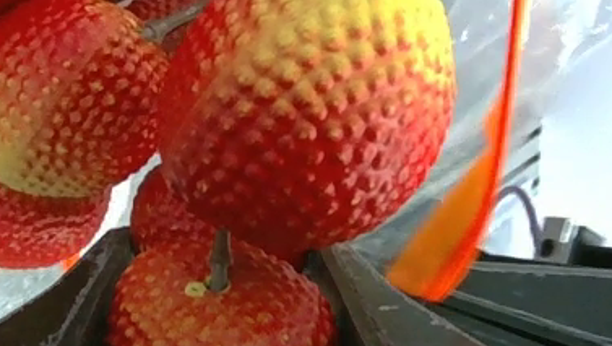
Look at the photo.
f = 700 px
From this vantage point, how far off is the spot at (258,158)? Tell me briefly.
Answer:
Maybe 9.2 cm.
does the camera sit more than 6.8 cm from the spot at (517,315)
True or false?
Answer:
True.
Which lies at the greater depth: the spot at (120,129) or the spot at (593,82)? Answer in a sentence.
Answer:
The more distant is the spot at (593,82).
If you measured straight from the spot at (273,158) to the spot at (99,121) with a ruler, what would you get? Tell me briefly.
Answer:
Just about 4.3 cm.
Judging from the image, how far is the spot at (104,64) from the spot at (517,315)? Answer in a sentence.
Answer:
That's roughly 10.0 cm.
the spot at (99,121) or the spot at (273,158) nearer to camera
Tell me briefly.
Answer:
The spot at (273,158), by the look of it.
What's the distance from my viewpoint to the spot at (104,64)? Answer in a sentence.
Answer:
I'd estimate 11.8 cm.
